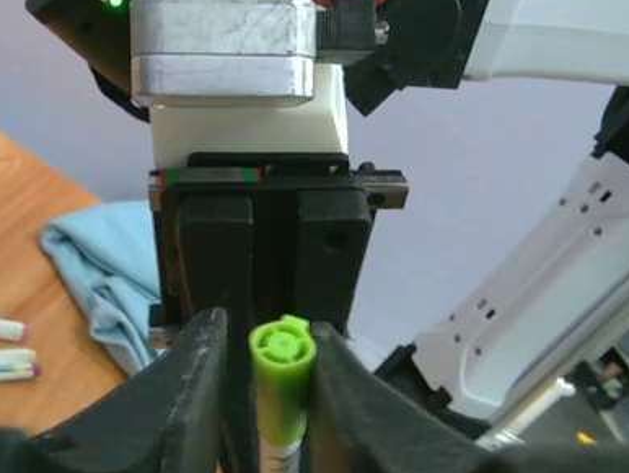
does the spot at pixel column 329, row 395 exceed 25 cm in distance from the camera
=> no
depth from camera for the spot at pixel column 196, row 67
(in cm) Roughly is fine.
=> 14 cm.
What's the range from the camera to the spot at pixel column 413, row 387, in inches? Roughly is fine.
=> Around 18 in.
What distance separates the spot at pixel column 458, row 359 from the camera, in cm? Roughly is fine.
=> About 45 cm from the camera.
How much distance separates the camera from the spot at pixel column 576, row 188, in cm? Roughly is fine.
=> 43 cm from the camera.
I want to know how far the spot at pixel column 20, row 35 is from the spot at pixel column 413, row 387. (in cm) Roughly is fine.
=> I get 56 cm.
